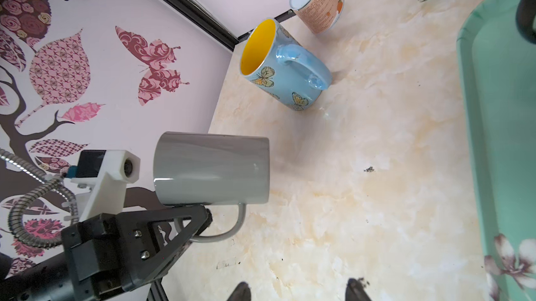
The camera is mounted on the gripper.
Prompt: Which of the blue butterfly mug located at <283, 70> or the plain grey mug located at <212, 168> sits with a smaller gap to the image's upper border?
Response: The blue butterfly mug.

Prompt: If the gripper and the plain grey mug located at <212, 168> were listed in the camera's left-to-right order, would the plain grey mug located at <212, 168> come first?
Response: Yes.

